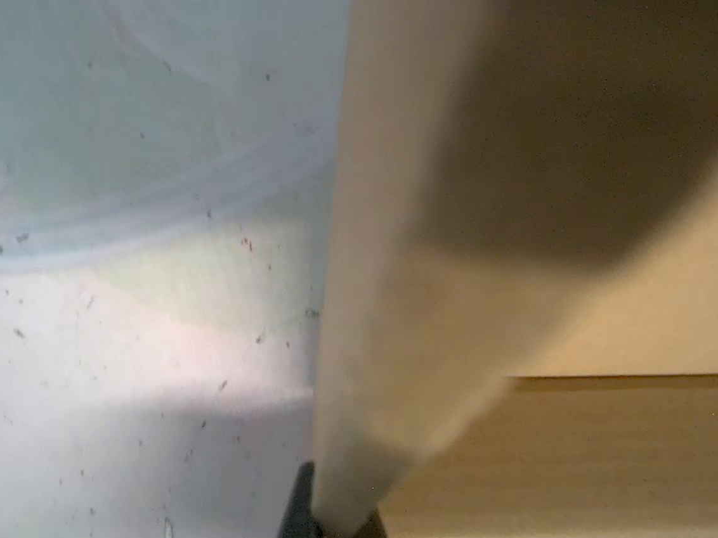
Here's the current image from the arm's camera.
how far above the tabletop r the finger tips The tool tip's height over the tabletop is 0.070 m.
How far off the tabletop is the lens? The lens's height over the tabletop is 0.153 m.
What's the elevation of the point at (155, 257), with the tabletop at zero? The point at (155, 257) is 0.000 m above the tabletop.
